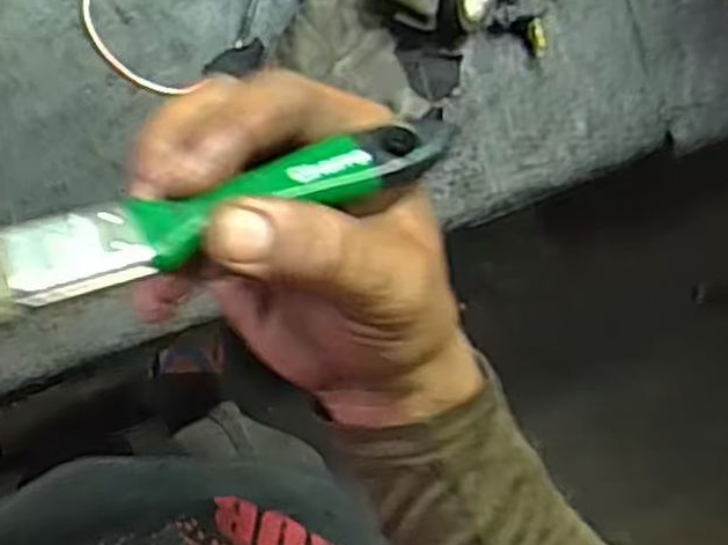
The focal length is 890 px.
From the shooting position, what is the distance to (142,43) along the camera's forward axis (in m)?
0.550

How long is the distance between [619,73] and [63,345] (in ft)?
1.357

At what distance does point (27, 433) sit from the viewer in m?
1.264

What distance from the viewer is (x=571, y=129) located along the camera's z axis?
642 mm

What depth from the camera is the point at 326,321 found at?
0.924 ft

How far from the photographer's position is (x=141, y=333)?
548 millimetres

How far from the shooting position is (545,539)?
0.357m

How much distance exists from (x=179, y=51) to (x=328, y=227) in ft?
1.161

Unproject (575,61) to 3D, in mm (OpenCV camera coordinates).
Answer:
(135, -139, 644)

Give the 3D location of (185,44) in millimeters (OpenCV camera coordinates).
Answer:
(-113, -143, 557)

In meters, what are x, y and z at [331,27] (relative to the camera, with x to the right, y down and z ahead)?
(-0.022, -0.144, 0.544)

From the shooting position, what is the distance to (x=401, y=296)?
0.860 ft

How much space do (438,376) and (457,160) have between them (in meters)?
0.317

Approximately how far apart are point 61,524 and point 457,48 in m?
0.395

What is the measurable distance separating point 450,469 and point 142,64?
0.343 m

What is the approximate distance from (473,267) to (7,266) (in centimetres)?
135.0

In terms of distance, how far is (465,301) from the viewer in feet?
5.321

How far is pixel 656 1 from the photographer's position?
2.183 ft
